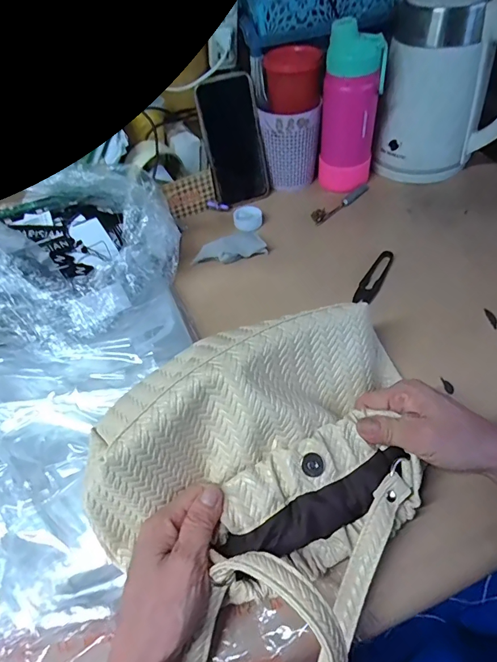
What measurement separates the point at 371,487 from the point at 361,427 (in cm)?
4.5

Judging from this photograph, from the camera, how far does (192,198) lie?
59.9cm

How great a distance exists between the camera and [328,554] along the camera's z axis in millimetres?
292

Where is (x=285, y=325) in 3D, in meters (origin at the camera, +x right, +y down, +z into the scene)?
(0.031, -0.005, 0.332)

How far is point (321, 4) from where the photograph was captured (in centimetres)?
54.1

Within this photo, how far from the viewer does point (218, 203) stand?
23.74 inches

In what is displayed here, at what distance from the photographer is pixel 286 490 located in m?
0.299

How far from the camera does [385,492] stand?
0.293m

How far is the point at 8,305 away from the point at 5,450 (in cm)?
15.3

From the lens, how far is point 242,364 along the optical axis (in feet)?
0.983

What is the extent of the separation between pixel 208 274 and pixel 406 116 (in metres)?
0.356

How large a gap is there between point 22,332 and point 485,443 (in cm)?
43.9

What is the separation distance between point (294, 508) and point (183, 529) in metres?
0.082

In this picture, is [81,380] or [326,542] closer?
[326,542]

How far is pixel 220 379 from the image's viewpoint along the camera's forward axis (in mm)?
293

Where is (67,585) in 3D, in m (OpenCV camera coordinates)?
(-0.141, 0.198, 0.309)

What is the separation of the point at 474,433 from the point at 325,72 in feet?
1.602

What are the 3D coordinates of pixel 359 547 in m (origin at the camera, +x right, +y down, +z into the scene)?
(0.079, 0.153, 0.279)

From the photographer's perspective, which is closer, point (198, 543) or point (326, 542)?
point (198, 543)

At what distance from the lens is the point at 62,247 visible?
492 millimetres

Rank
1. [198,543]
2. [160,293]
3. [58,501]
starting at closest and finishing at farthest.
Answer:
1. [198,543]
2. [58,501]
3. [160,293]

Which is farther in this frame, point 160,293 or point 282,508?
point 160,293

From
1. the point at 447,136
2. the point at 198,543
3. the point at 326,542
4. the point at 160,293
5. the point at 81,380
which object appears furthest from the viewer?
the point at 447,136
